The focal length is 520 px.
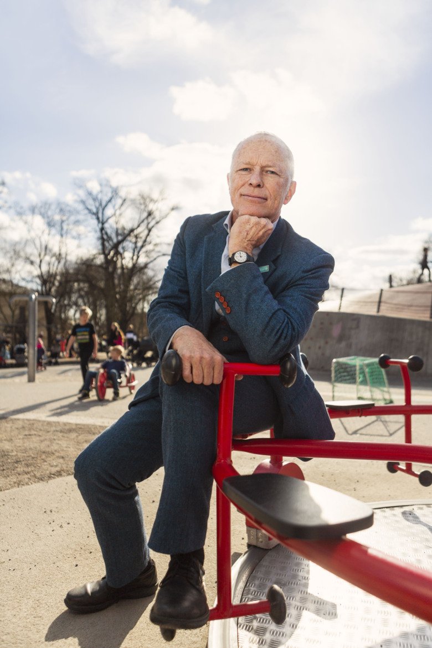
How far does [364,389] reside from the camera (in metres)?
9.32

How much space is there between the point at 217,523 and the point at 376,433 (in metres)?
4.19

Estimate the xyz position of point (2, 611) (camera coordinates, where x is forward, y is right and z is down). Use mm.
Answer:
(1861, -768, 1035)

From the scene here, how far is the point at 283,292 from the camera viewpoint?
1765 millimetres

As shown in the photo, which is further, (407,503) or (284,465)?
(407,503)

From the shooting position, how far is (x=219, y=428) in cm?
152

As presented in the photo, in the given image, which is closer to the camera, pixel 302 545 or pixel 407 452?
pixel 302 545

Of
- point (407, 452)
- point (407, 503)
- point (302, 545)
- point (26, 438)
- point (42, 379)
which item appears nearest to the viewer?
point (302, 545)

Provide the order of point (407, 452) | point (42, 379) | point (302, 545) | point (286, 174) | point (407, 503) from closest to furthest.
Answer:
point (302, 545) → point (407, 452) → point (286, 174) → point (407, 503) → point (42, 379)

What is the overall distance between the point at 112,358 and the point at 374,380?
4.30m

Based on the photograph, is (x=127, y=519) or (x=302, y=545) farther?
(x=127, y=519)

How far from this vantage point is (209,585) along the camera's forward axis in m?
2.11

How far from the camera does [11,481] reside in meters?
3.46

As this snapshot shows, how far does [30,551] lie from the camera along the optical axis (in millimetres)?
2385

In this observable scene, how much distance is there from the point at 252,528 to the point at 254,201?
1.35 metres

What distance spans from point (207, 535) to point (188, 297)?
4.41ft

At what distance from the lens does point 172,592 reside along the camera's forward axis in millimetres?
1325

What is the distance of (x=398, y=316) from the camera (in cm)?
1700

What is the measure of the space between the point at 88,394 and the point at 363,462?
197 inches

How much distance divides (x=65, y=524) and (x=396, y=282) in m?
37.7

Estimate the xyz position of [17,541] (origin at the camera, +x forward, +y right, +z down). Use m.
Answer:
(2.49, -0.96, 1.05)

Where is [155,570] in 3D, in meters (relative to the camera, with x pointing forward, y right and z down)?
(2.05, -0.24, 0.98)

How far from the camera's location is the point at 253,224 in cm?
171
